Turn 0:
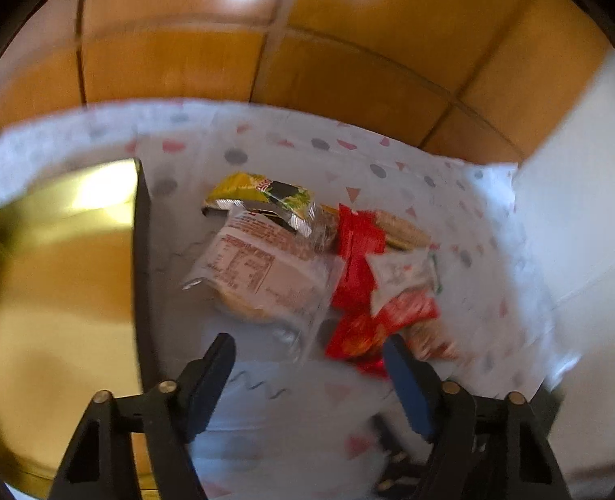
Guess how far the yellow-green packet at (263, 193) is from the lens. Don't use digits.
two hundred twenty-one millimetres
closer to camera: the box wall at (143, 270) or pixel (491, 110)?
the box wall at (143, 270)
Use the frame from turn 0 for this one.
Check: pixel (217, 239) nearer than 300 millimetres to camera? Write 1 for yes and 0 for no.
1
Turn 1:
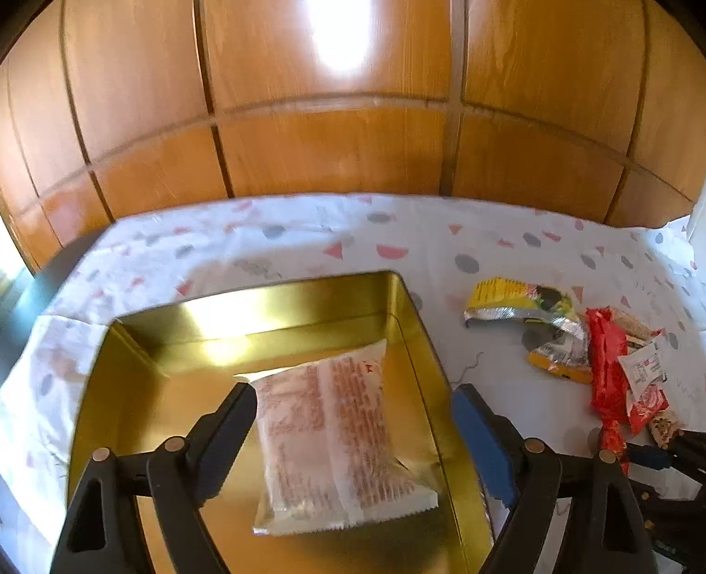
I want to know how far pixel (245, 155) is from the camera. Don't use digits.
four hundred twenty-two millimetres
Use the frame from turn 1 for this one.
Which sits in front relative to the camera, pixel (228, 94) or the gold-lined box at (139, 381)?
the gold-lined box at (139, 381)
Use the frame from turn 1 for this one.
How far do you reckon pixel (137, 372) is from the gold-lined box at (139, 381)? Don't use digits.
eleven millimetres
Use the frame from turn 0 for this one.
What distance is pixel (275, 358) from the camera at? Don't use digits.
one hundred eighty-six millimetres
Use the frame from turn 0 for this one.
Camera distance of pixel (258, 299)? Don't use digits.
one hundred fifty-six millimetres
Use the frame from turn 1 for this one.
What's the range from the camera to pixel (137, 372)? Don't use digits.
two hundred twelve millimetres
